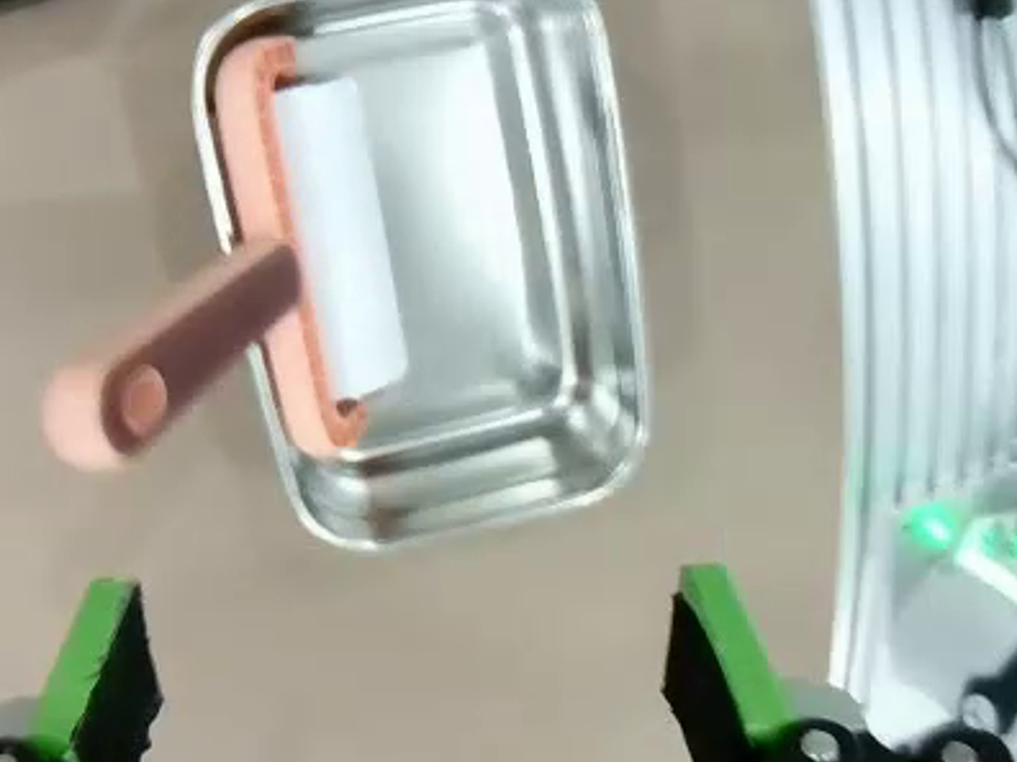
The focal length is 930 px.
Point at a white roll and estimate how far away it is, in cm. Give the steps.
Pixel: (342, 252)
Endpoints: (313, 84), (369, 392)
Size in the image = sqrt((369 - 313)**2 + (392 - 84)**2) = 313 px
True size ~ 10.0 cm
Distance from the camera = focal length * true size / size in the image = 930 * 10.0 / 313 = 29.7 cm
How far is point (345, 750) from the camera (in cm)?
40.4
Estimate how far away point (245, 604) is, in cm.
37.3
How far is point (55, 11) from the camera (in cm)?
29.7
